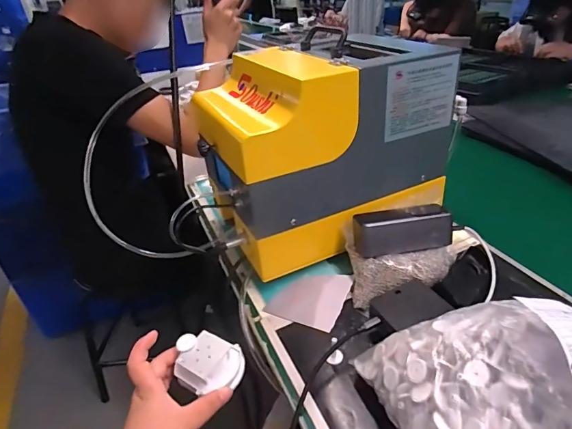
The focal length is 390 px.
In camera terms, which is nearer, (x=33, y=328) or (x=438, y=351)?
(x=438, y=351)

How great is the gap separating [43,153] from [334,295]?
0.82m

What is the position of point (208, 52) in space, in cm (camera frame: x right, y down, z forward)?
(-18.4, -38.9, 94.7)

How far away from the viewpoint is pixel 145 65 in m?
1.01

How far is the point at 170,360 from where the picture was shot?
1.409 ft

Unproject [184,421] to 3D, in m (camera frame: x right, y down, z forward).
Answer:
(-0.093, 0.192, 0.366)

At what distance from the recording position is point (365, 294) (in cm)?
50.9

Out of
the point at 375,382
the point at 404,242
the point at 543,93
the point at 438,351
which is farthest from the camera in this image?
the point at 543,93

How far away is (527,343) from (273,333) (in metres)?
0.29

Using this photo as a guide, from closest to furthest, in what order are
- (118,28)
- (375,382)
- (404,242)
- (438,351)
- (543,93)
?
(438,351)
(375,382)
(404,242)
(118,28)
(543,93)

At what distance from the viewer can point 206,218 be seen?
749mm

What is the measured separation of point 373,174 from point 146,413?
395 millimetres

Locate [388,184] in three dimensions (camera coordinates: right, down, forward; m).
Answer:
(0.153, -0.044, 0.567)

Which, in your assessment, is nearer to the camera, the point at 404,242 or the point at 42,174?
the point at 404,242

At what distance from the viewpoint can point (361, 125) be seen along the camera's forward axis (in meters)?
0.50

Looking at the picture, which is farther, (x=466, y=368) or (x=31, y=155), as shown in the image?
(x=31, y=155)

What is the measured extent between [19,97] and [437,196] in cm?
86.5

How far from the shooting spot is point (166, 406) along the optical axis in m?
0.37

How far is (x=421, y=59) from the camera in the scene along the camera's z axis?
48.6 cm

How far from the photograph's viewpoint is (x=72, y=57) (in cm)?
88.8

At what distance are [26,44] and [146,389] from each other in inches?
30.28

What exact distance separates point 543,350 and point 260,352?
31.3 cm

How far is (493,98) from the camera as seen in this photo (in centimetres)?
118.8
